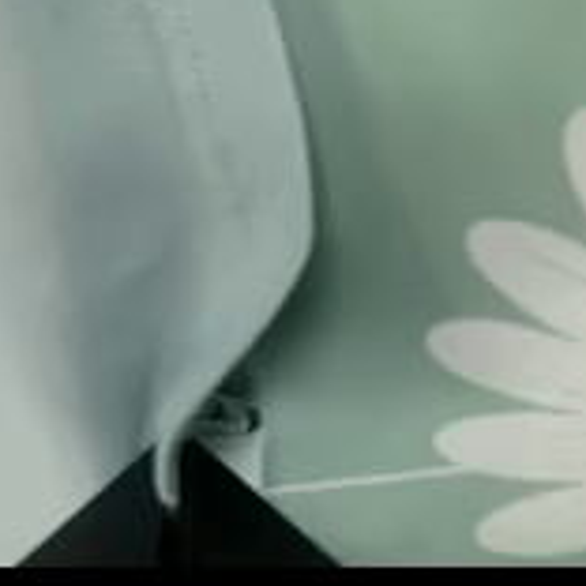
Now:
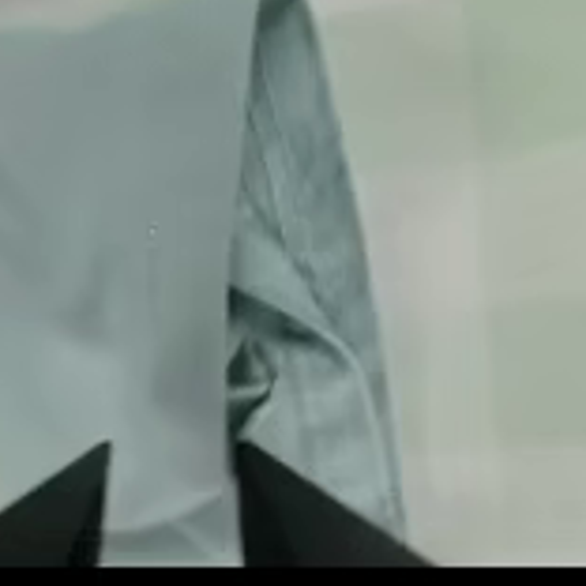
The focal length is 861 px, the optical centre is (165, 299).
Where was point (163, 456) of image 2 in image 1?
out of view
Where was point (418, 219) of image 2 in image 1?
out of view
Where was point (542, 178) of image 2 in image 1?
out of view
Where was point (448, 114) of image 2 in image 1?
out of view
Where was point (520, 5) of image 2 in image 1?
out of view
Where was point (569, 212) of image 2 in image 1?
out of view
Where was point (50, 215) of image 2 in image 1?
out of view
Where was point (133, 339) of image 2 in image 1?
out of view
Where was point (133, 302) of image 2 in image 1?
out of view
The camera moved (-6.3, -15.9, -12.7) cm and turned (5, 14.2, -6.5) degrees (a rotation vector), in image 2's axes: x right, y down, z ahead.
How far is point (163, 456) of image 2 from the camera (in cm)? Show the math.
Same point in image 1: out of view, so can't triangulate
Depth ≈ 26.2 cm
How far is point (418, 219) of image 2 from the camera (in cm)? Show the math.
Same point in image 1: out of view, so can't triangulate
Depth ≈ 22.0 cm
